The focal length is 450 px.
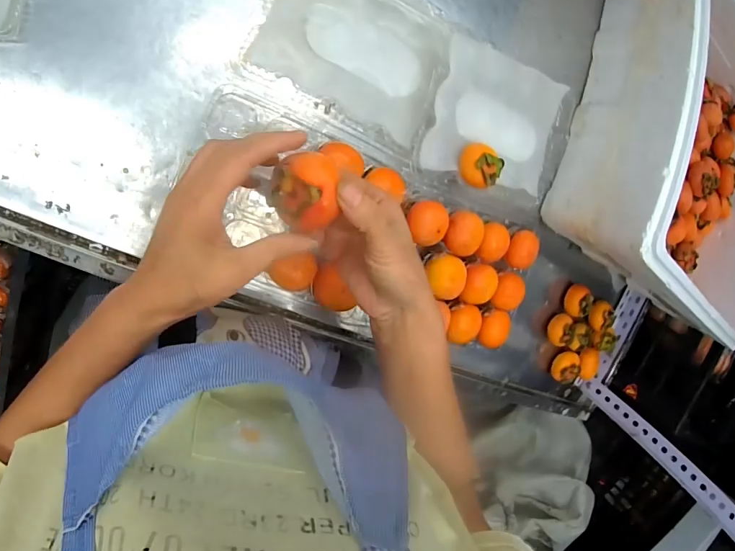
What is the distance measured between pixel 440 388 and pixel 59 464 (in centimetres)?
27.9

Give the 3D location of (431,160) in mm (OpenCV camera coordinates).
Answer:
(70, -118, 451)

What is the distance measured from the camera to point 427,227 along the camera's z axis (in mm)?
441

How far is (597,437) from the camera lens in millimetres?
1222

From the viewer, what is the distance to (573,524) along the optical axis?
76.2cm

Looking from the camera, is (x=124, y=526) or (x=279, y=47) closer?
(x=124, y=526)

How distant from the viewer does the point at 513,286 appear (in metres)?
0.55

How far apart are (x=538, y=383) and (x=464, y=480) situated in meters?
0.36

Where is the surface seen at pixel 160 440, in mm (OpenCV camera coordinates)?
(-108, 91, 209)

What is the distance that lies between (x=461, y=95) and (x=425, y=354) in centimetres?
28.2

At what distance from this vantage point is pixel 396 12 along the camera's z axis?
1.359 ft

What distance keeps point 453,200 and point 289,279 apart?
0.704 ft

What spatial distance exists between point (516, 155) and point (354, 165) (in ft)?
0.73

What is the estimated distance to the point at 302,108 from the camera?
0.41 m

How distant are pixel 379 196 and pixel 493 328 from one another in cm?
31.0

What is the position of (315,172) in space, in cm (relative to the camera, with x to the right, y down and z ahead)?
(-2.9, -5.9, 24.9)

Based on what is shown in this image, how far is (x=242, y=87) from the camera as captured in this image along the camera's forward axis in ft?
1.26

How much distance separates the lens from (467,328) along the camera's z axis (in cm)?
52.7

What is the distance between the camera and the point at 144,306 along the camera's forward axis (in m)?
0.24
